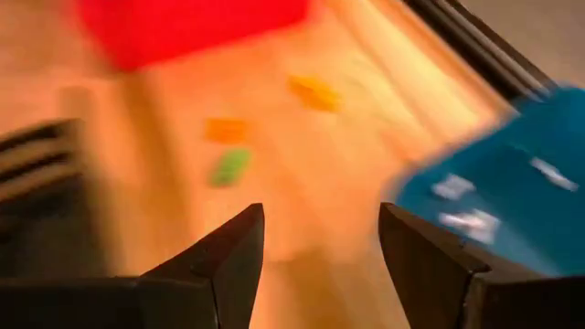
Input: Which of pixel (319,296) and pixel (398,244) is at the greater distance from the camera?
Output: Pixel (319,296)
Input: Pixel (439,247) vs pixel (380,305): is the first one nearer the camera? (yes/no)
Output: Yes
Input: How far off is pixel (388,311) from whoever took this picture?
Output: Approximately 206 mm
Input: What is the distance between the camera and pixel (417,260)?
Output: Approximately 77 mm
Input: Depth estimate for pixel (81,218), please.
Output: Approximately 232 mm
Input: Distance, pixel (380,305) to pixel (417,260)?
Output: Approximately 152 mm
